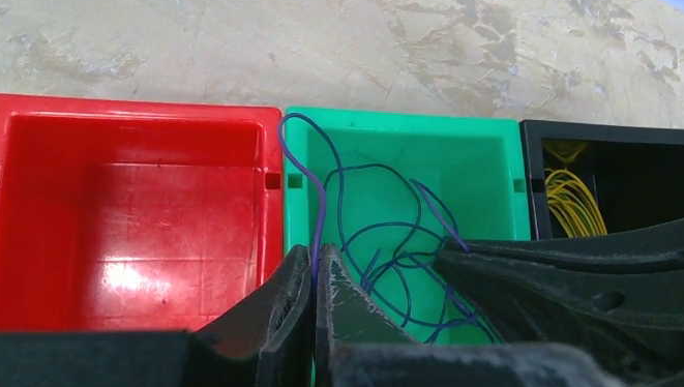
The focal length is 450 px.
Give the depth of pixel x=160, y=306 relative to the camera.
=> Around 24.8 cm.
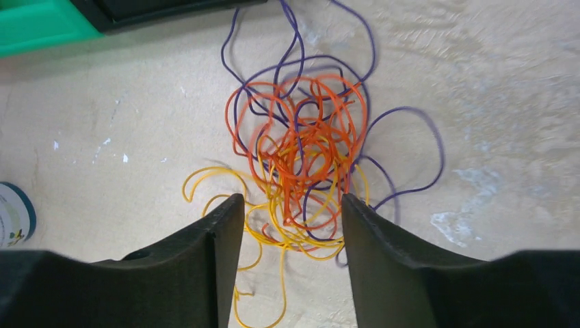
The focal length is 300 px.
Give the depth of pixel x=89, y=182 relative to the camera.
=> Around 26.7 cm.
